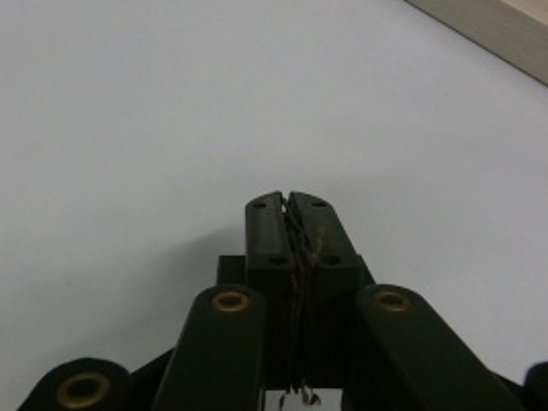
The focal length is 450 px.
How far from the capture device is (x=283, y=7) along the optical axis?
0.196 m

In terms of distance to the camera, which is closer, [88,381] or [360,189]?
[88,381]

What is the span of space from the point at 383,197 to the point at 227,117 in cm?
6.1

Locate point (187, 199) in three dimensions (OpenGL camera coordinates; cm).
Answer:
(-2.8, 0.2, -14.2)

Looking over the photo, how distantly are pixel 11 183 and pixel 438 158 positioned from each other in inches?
5.70

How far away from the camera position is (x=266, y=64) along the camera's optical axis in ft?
0.580

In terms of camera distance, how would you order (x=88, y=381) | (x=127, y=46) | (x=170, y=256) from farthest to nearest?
(x=127, y=46)
(x=170, y=256)
(x=88, y=381)

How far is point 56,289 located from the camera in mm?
122

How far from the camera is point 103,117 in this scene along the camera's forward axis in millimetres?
157

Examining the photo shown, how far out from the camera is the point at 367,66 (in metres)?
0.181

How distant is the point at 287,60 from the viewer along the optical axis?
0.179m

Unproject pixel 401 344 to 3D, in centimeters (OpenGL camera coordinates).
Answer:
(1.8, -2.0, -6.3)

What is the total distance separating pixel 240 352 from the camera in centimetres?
6.0

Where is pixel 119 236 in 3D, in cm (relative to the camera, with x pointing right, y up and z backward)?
(-4.7, -0.9, -13.3)

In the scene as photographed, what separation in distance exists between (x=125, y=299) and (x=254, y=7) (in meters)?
0.138

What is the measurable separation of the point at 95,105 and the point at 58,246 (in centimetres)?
5.8

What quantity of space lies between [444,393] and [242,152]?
111 millimetres

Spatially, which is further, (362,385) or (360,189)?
(360,189)

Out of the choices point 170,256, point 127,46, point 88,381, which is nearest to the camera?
point 88,381

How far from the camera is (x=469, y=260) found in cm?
13.8

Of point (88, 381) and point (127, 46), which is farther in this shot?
point (127, 46)

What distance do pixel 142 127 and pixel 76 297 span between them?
0.064 meters

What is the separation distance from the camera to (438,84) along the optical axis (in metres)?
0.178
